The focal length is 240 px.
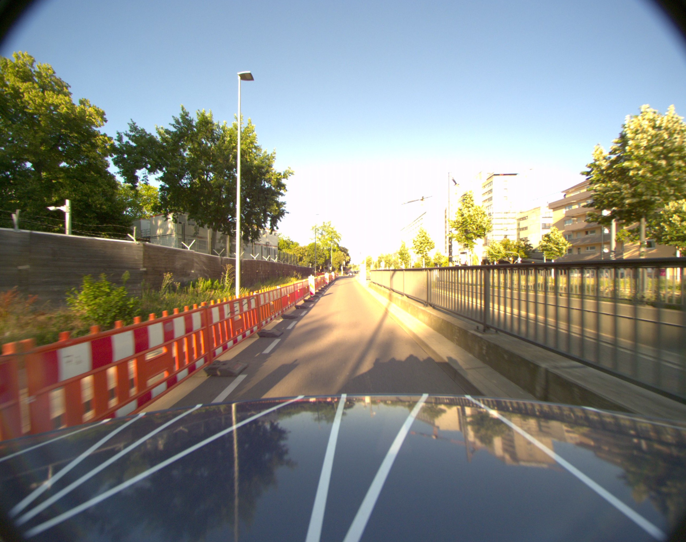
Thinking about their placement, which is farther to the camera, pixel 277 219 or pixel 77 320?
pixel 277 219

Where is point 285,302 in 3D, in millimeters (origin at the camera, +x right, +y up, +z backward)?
(-2164, -1051, -8795)

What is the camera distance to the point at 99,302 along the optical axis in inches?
206

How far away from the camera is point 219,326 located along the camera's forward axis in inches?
167

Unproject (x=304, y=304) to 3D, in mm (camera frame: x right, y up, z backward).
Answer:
(-2008, -1554, -12098)

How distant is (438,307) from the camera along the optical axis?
524 centimetres

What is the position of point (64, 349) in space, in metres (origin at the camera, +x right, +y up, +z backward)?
(-5.09, -1.37, -4.38)

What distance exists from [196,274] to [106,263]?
12.0ft

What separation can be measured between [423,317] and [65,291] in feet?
29.7

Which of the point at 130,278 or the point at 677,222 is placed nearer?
the point at 130,278

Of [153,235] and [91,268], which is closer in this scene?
[91,268]

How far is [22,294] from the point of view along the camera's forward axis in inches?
219

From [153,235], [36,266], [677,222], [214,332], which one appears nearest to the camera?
[214,332]

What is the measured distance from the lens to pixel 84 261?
6424 mm

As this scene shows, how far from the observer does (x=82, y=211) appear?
24727 millimetres

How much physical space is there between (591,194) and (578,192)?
2142 inches

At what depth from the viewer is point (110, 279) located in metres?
6.89

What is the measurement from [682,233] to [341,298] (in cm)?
2296

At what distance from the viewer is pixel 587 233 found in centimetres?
4333

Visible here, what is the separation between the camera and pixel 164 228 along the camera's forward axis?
2968 cm

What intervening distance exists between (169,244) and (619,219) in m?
37.0

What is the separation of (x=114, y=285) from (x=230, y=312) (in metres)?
5.01

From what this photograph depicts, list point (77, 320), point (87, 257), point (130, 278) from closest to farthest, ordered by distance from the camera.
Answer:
1. point (77, 320)
2. point (87, 257)
3. point (130, 278)
